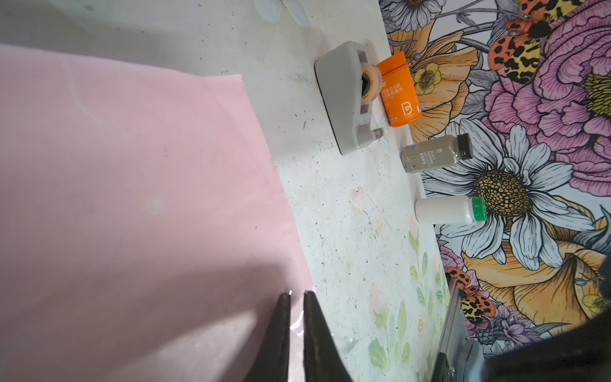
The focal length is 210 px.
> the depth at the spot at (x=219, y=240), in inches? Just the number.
3.1
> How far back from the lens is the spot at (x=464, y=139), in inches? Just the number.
14.2
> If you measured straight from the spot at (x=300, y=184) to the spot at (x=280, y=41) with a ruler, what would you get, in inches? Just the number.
5.8
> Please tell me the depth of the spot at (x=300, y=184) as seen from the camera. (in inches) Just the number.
8.8
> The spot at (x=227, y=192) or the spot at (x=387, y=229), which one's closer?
spot at (x=227, y=192)
